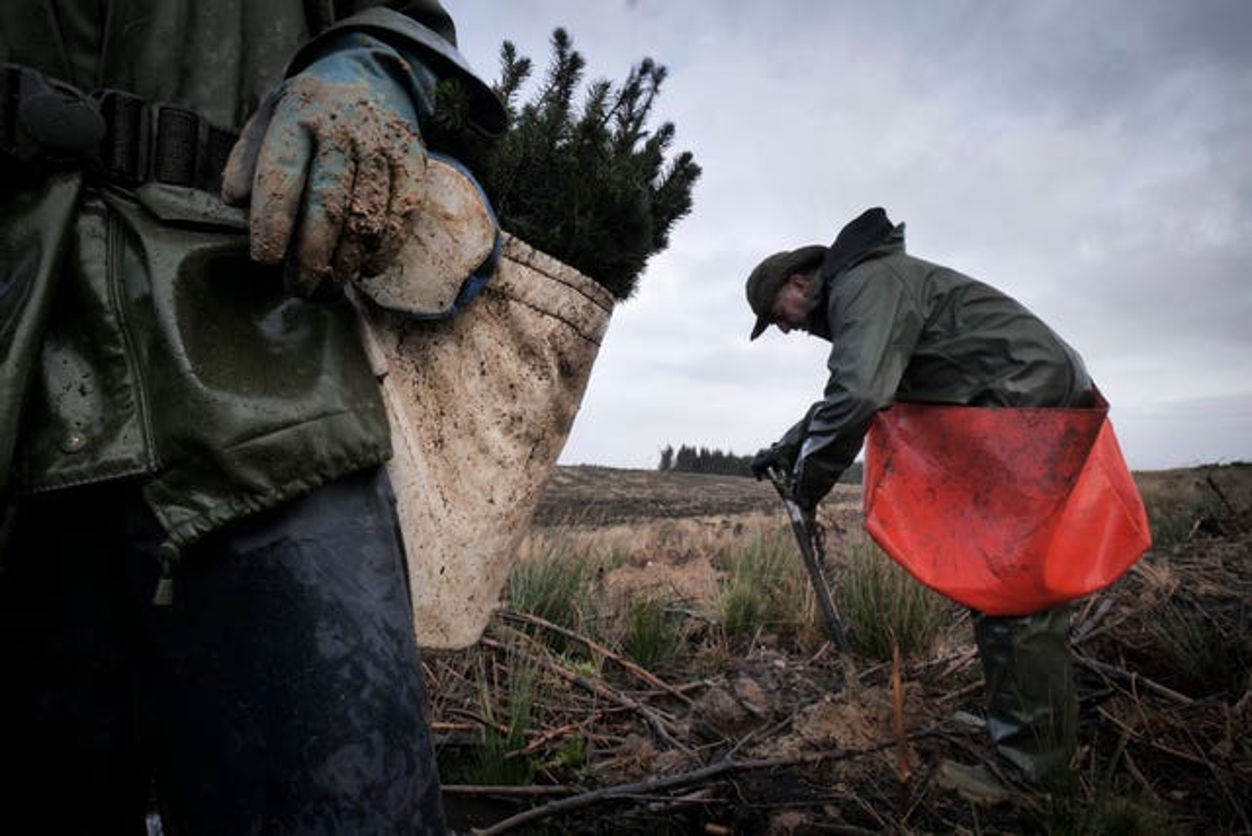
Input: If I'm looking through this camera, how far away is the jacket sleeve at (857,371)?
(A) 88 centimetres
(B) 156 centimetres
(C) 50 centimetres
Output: B
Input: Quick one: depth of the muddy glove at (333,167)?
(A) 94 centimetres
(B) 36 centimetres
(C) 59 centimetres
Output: C
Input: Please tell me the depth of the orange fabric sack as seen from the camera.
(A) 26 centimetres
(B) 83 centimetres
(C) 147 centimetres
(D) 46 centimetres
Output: C
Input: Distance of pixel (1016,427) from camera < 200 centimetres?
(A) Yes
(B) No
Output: A
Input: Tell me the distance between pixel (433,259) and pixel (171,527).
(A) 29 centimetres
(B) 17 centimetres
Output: A
